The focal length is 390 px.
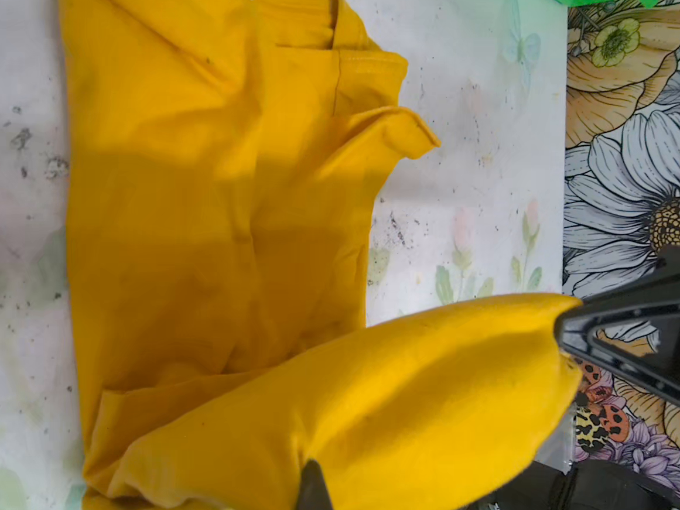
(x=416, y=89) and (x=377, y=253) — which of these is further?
(x=416, y=89)

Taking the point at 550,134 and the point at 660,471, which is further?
the point at 660,471

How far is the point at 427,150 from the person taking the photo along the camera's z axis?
275mm

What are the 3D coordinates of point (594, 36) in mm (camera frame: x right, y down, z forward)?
(392, -321, 683)

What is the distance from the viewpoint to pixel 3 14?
0.15 meters

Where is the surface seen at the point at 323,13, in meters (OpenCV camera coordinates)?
(-0.013, -0.143, 0.254)

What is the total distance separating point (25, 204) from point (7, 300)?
1.51 inches

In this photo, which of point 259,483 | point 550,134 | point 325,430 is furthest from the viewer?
point 550,134

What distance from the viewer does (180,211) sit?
0.18 metres

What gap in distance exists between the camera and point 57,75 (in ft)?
0.52

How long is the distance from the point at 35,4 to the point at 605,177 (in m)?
0.75

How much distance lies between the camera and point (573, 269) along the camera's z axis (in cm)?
71.3

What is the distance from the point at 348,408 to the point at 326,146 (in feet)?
0.59

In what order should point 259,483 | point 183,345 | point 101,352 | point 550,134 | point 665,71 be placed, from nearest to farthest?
point 259,483
point 101,352
point 183,345
point 550,134
point 665,71

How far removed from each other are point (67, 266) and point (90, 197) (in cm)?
3.0

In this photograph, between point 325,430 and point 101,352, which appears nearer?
point 325,430

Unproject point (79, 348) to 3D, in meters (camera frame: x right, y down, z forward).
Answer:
(-0.117, 0.039, 0.162)

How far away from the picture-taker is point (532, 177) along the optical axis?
551 millimetres

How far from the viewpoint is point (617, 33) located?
0.66m

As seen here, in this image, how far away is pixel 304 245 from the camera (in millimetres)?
247

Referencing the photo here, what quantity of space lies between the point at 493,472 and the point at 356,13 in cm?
28.6

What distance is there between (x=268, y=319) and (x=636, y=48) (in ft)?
2.34

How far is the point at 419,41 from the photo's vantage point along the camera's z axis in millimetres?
357
